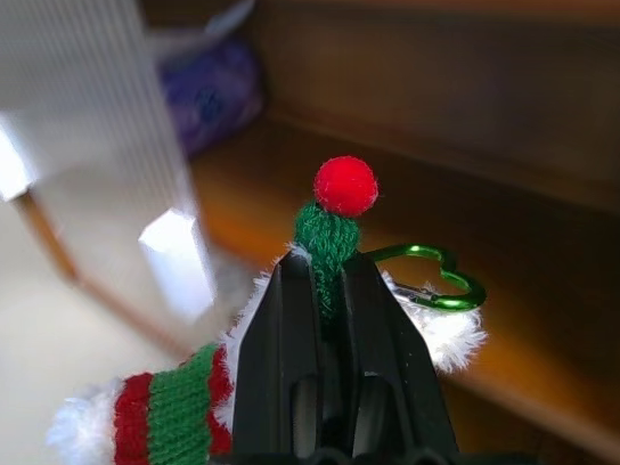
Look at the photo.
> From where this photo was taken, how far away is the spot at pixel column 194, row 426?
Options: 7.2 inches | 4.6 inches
4.6 inches
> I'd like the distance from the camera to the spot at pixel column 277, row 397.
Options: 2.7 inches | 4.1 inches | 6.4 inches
2.7 inches
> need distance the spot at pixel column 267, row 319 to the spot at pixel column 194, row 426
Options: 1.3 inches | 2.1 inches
2.1 inches
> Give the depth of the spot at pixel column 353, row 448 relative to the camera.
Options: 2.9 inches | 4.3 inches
2.9 inches
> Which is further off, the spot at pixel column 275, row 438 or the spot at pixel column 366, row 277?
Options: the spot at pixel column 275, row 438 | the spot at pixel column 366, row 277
the spot at pixel column 366, row 277
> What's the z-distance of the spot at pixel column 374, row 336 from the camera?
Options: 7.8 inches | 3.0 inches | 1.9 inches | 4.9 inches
3.0 inches
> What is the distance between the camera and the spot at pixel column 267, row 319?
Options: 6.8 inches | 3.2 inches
3.2 inches
